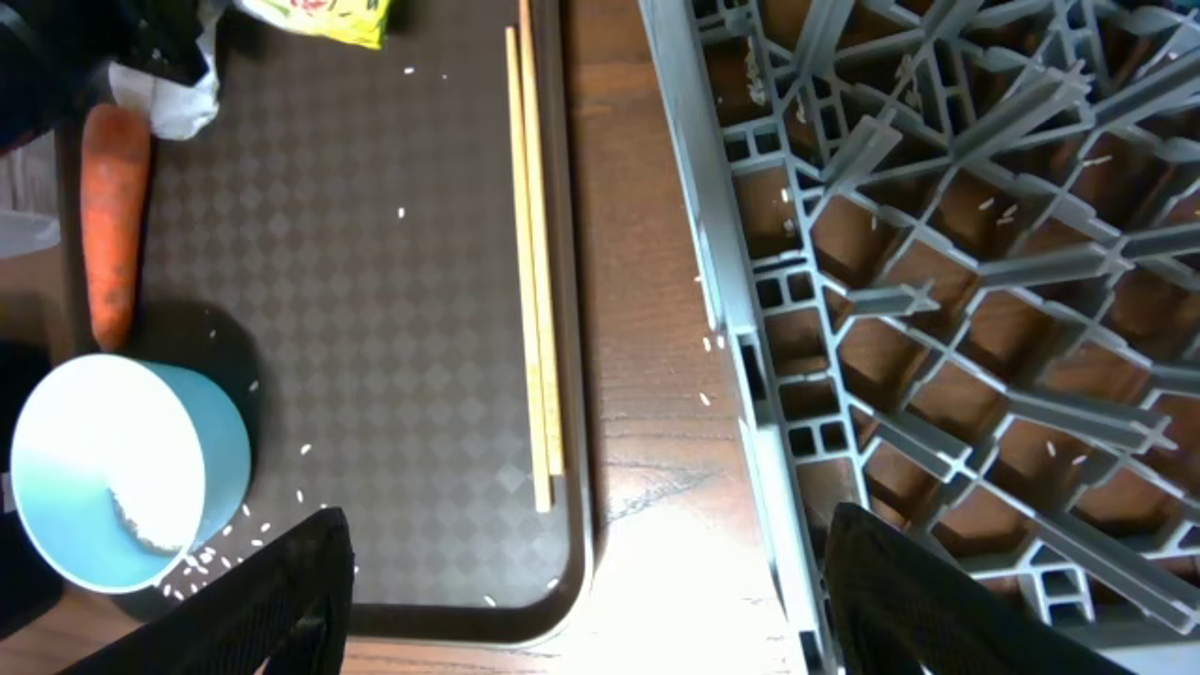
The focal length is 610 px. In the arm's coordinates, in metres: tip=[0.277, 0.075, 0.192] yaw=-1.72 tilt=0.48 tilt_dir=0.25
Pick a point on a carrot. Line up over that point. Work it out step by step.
Carrot: at (115, 169)
Where the gripper would land: (680, 411)
Error right in the picture ≈ -0.301 m
Error up in the picture ≈ 0.126 m
Picture right, in the arm's axes = (cos(yaw), sin(yaw)) = (cos(-1.72), sin(-1.72)) = (-0.149, -0.989)
Picture up, in the arm's axes = (-sin(yaw), cos(yaw)) = (0.989, -0.149)
Move = error right * picture right + error up * picture up = -0.301 * (-0.149, -0.989) + 0.126 * (0.989, -0.149) = (0.169, 0.279) m
Target = tip + move = (0.277, 0.075) + (0.169, 0.279) = (0.446, 0.354) m
Length of the move = sqrt(0.169^2 + 0.279^2) = 0.326 m
Already lined up (within 0.02 m)? 0.326 >= 0.02, so no
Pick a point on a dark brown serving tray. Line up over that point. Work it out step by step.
Dark brown serving tray: at (330, 300)
Where the gripper would land: (680, 411)
Error right in the picture ≈ -0.185 m
Error up in the picture ≈ 0.055 m
Picture right, in the arm's axes = (cos(yaw), sin(yaw)) = (cos(-1.72), sin(-1.72)) = (-0.149, -0.989)
Picture up, in the arm's axes = (-sin(yaw), cos(yaw)) = (0.989, -0.149)
Move = error right * picture right + error up * picture up = -0.185 * (-0.149, -0.989) + 0.055 * (0.989, -0.149) = (0.082, 0.175) m
Target = tip + move = (0.277, 0.075) + (0.082, 0.175) = (0.359, 0.250) m
Length of the move = sqrt(0.082^2 + 0.175^2) = 0.193 m
Already lined up (within 0.02 m)? 0.193 >= 0.02, so no
